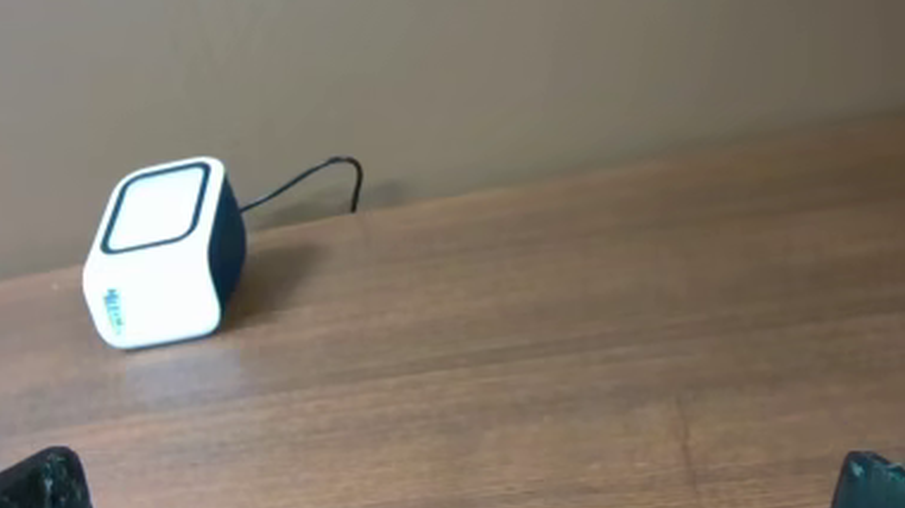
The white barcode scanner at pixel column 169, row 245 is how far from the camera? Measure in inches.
20.0

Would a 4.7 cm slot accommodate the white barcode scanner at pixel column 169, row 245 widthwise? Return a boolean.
False

